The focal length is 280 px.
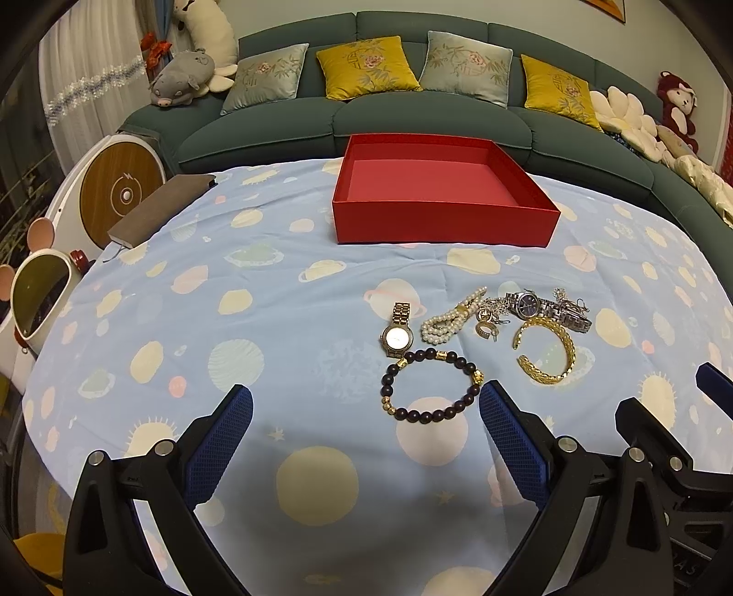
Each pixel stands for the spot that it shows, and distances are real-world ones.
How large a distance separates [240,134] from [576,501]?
118.8 centimetres

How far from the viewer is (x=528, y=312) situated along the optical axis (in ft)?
0.703

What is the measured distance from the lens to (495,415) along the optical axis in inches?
3.70

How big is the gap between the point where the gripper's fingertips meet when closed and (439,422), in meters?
0.071

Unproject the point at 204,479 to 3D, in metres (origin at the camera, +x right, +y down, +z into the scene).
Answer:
(-0.050, 0.052, 0.064)

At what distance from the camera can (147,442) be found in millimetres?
153

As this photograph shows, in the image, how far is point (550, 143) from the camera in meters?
0.723

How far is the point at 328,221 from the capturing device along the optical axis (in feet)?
1.038

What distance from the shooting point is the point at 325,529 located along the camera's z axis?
126 millimetres

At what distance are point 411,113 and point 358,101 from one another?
0.241 meters

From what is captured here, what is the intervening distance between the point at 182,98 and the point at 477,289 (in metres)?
1.395

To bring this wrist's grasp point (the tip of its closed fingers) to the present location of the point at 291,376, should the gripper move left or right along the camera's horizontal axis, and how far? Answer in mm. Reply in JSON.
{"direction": "left", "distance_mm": 55}

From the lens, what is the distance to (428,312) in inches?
8.84

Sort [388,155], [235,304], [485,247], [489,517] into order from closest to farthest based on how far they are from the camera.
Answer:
1. [489,517]
2. [235,304]
3. [485,247]
4. [388,155]

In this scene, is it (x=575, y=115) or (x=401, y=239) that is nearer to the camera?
(x=401, y=239)

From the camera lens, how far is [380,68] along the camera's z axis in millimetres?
905

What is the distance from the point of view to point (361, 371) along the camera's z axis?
0.640 feet

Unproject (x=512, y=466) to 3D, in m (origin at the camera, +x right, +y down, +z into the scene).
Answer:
(0.048, 0.053, 0.075)

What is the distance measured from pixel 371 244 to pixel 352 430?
18.4 centimetres

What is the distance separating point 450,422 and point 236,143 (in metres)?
1.116

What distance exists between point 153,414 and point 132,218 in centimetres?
40.5

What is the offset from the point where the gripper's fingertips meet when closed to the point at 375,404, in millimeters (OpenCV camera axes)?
(5, 28, 48)

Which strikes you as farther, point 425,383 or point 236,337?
point 236,337

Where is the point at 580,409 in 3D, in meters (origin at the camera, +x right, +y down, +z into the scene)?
(0.159, 0.075, 0.159)

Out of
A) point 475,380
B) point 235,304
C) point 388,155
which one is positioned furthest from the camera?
point 388,155

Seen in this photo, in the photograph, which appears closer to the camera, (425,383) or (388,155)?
(425,383)

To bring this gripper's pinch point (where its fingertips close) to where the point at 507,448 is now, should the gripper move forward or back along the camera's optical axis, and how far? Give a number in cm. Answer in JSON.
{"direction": "back", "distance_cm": 4.9}
